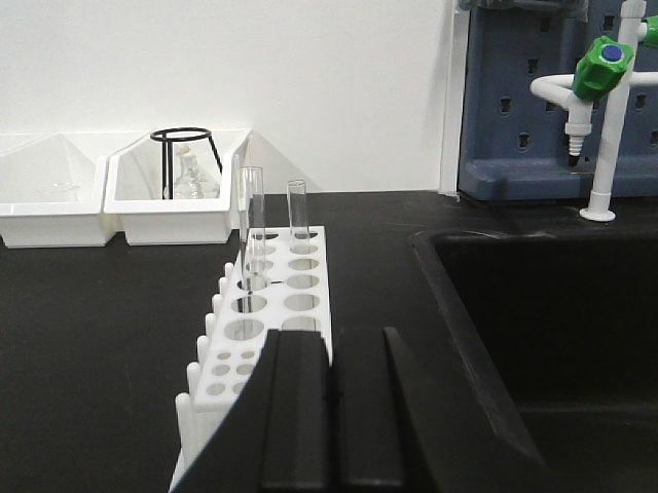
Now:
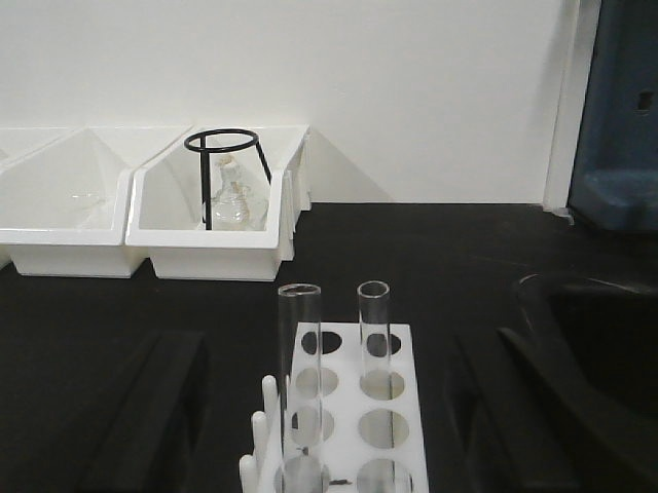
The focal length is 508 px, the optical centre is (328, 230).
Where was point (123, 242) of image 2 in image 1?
[102, 210]
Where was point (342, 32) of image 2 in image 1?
[276, 54]
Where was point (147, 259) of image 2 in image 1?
[119, 232]
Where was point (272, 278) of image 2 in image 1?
[225, 241]
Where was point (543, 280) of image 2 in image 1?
[432, 234]
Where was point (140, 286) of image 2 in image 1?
[114, 249]
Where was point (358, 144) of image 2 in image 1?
[292, 144]
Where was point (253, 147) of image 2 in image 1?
[206, 139]
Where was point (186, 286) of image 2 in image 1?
[153, 248]
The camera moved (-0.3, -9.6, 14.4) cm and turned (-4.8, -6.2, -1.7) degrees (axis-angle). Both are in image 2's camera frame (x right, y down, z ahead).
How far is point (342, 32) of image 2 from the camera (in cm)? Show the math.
Match in image 1: (276, 54)
Lens distortion: small
Corrected for the turn = (276, 54) rotated by (4.8, 6.2, 1.7) degrees = (336, 5)
Disparity in y = 5 − 32 = -27 px
Pixels from centre = 5 − 230 = -225 px
Depth = (focal length × move down − pixels from centre × move ahead) ÷ disparity = (508 × (-9.6) − (-225) × 14.4) ÷ (-27) = (-4876.8 − (-3240)) ÷ (-27) = -1636.8 ÷ (-27) = 60.6 cm
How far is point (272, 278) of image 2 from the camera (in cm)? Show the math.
Match in image 1: (225, 241)
Lens distortion: small
Corrected for the turn = (225, 241) rotated by (4.8, 6.2, 1.7) degrees = (281, 196)
Disparity in y = 196 − 278 = -82 px
Pixels from centre = 196 − 230 = -34 px
Depth = (focal length × move down − pixels from centre × move ahead) ÷ disparity = (508 × (-9.6) − (-34) × 14.4) ÷ (-82) = (-4876.8 − (-489.6)) ÷ (-82) = -4387.2 ÷ (-82) = 53.5 cm
